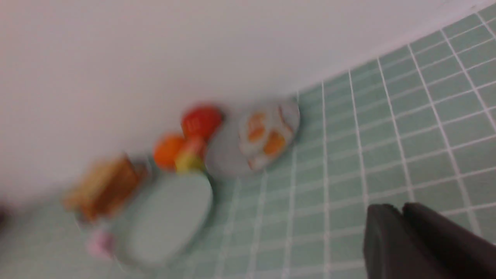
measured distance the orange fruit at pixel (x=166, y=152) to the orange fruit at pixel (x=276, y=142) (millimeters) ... 222
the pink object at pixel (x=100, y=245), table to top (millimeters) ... 37
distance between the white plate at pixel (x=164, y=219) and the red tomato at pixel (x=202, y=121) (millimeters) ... 186
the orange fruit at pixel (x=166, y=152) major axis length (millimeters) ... 71
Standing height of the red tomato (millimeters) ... 58
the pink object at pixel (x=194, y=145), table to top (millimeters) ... 38
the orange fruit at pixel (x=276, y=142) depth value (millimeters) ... 546
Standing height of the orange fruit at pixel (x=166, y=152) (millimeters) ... 54
